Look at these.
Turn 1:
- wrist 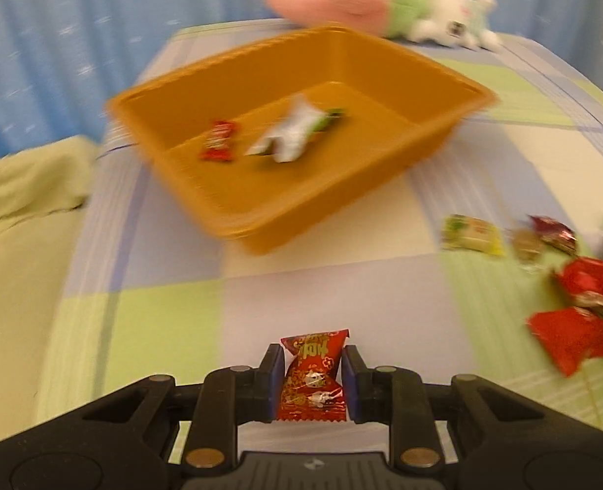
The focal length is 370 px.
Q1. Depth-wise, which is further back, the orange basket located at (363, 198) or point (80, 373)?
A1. The orange basket located at (363, 198) is further away.

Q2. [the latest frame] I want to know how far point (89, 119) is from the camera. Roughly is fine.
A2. About 77 cm.

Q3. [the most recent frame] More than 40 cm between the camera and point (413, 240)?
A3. No.

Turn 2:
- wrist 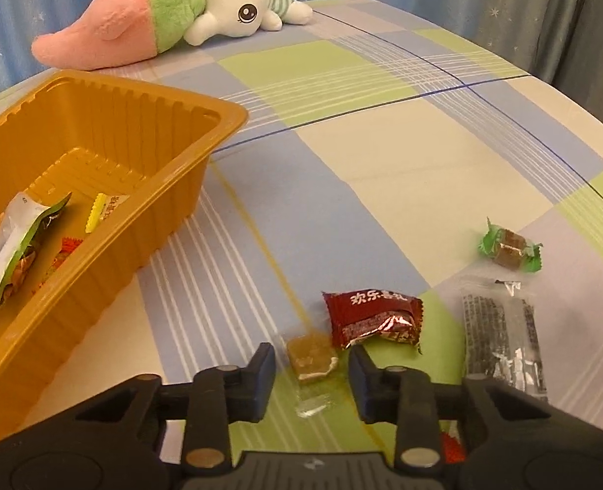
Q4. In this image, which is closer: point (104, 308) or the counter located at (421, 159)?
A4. Point (104, 308) is closer.

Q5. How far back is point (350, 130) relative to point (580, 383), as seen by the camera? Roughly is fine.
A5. By about 14 cm.

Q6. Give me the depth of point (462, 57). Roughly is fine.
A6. 42 cm or so.

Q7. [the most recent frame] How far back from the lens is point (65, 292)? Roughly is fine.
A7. Depth: 13 cm.

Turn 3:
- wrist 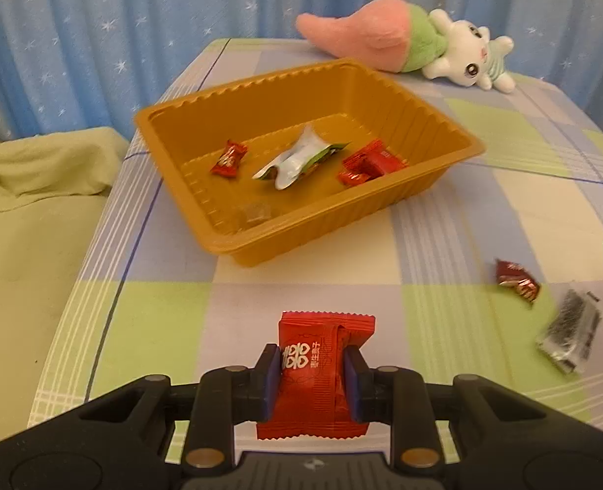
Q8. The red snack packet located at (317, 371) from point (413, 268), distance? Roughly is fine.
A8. Best guess: 18 cm.

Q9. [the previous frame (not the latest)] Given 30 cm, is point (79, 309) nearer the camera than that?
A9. Yes.

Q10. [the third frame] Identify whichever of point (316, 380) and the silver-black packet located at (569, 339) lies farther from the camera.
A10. The silver-black packet located at (569, 339) is the farther one.

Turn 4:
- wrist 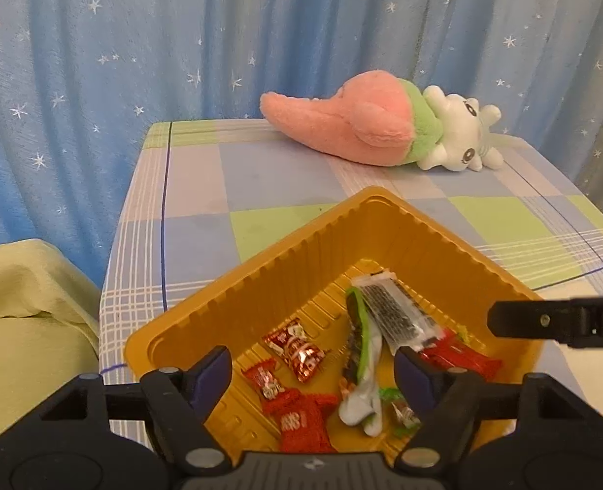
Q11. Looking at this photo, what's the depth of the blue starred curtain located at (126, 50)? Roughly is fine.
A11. About 51 cm.

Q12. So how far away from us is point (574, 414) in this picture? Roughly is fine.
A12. That's 6 cm.

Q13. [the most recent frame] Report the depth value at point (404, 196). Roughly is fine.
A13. Roughly 47 cm from the viewpoint.

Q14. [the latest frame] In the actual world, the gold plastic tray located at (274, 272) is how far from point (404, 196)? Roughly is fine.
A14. Roughly 27 cm.

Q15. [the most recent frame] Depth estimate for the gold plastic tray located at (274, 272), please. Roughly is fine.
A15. Approximately 27 cm.

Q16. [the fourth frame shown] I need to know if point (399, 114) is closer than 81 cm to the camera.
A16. Yes.

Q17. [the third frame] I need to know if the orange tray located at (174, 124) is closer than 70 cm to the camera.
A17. Yes.

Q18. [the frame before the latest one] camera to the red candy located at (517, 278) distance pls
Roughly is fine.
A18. It's roughly 27 cm from the lens.

